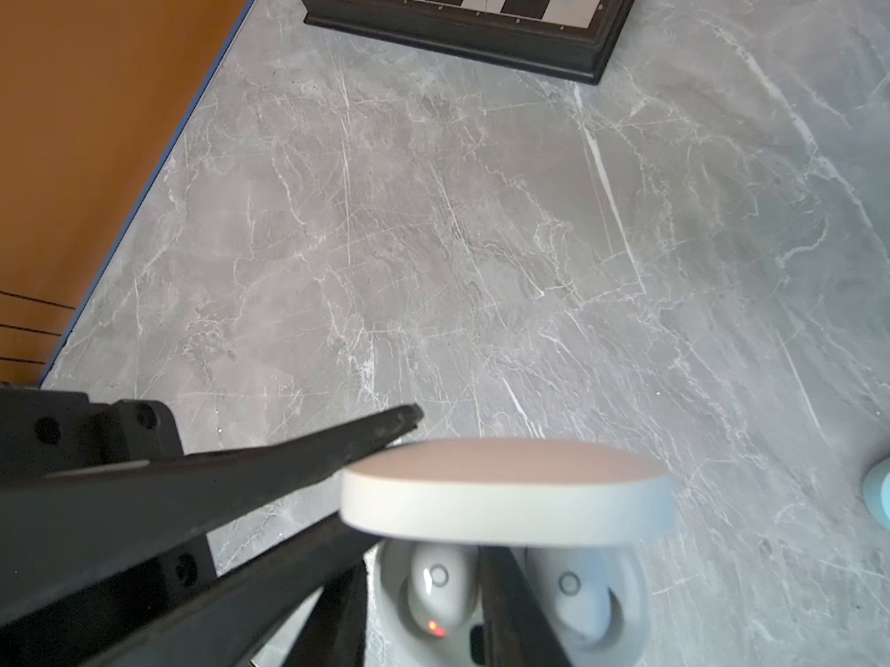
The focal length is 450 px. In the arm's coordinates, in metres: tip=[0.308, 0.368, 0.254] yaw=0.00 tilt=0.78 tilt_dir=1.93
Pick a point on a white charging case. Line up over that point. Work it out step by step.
White charging case: pixel (628, 640)
Spot straight below the gripper: (428, 566)
Gap right in the image: about 0.038 m
Gap up in the image: about -0.010 m
Image right, in the arm's axes = (cos(yaw), sin(yaw)) = (cos(0.00), sin(0.00)) = (1.000, 0.000)
Image up, in the arm's axes = (-sin(yaw), cos(yaw)) = (0.000, 1.000)
Move = gap right * image right + gap up * image up = 0.038 * (1.000, 0.000) + (-0.010) * (0.000, 1.000) = (0.038, -0.010) m
Goal = tip + move = (0.308, 0.368) + (0.038, -0.010) = (0.346, 0.358) m
Length of the move = sqrt(0.038^2 + (-0.010)^2) = 0.039 m
Lined up already (within 0.02 m)? 0.039 >= 0.02, so no
